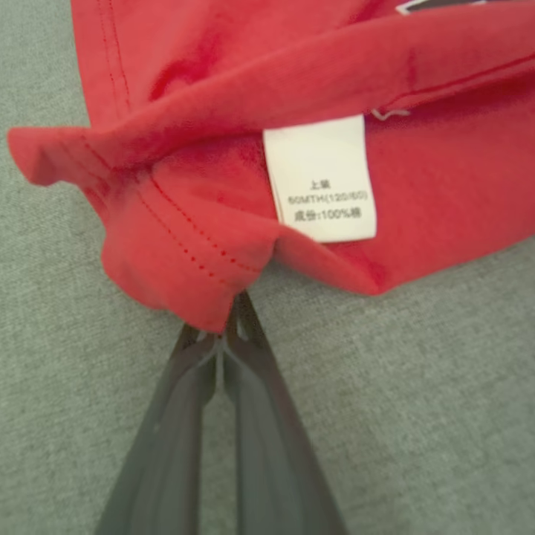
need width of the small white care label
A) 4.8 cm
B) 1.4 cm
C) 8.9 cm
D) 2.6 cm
D
